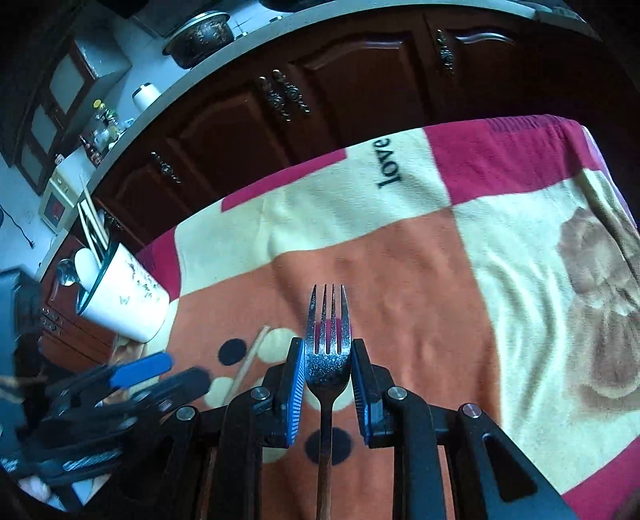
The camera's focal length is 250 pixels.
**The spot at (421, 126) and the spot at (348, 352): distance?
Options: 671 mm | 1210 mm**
671 mm

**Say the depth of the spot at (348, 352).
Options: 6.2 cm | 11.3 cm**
11.3 cm

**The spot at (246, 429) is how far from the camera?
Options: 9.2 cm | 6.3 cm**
6.3 cm

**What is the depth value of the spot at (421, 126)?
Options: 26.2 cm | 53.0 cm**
53.0 cm

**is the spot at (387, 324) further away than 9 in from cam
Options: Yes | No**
No

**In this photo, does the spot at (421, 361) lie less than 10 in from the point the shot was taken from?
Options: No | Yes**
Yes

